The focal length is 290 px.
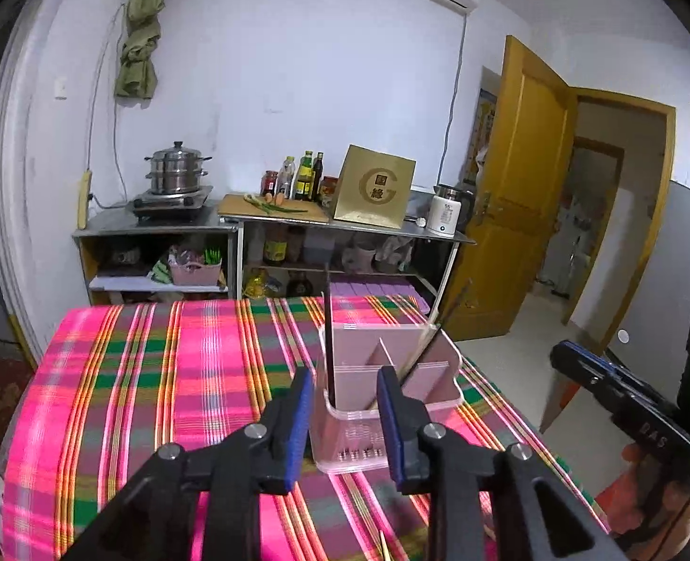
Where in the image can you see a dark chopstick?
(329, 344)

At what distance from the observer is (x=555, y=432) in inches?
40.44

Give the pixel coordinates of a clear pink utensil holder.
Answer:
(437, 377)

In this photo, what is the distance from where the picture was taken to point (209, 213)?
109.7 centimetres

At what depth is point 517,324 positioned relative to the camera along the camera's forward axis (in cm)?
223.5

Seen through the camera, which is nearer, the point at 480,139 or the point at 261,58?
the point at 261,58

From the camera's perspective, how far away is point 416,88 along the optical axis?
1.359m

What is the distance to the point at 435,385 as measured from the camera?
12.18 inches

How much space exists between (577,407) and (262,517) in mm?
1460

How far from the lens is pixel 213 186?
133.4cm

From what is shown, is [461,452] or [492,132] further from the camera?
[492,132]

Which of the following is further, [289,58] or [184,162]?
[289,58]

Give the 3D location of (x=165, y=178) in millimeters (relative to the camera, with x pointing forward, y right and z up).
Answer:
(970, -724, 425)

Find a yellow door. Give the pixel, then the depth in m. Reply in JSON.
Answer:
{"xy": [513, 188], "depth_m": 1.390}

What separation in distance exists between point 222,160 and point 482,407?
1.469 meters

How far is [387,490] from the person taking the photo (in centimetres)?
25.9

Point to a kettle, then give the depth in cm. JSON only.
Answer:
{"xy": [447, 214], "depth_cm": 125.7}

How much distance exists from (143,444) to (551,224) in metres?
2.272

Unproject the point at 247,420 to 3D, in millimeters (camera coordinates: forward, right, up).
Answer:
(315, -121, -171)

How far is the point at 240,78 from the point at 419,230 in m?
1.170

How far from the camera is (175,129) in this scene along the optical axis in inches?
44.68

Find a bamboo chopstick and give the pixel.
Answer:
[421, 351]

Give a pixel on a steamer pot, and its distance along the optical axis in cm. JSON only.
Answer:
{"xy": [177, 171], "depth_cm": 98.2}
